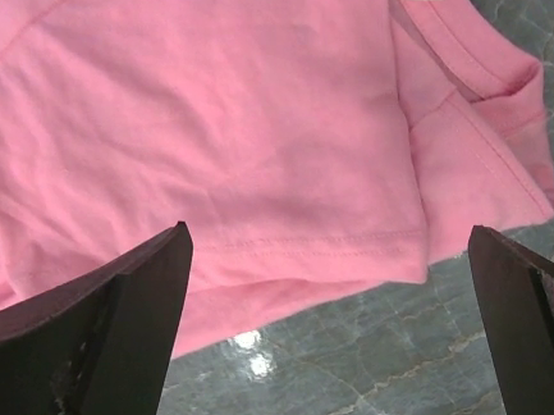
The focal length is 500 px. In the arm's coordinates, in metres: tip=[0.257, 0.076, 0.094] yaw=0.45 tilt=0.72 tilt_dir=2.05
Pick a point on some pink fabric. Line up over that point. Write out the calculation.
Pink fabric: at (172, 42)
Going straight down, the gripper lands at: (334, 194)
Offset right in the image ≈ -0.069 m
Offset up in the image ≈ 0.064 m
Image right, in the arm's axes = (cos(yaw), sin(yaw)) = (cos(0.45), sin(0.45)) = (0.900, 0.435)
Image up, in the arm's axes = (-sin(yaw), cos(yaw)) = (-0.435, 0.900)
Move = offset right × image right + offset up × image up = -0.069 × (0.900, 0.435) + 0.064 × (-0.435, 0.900) = (-0.090, 0.028) m
Target = tip + move = (0.257, 0.076) + (-0.090, 0.028) = (0.167, 0.104) m
Distance to move = √((-0.090)² + 0.028²) = 0.094 m
Lined up before the move (within 0.02 m)? 0.094 ≥ 0.02, so no
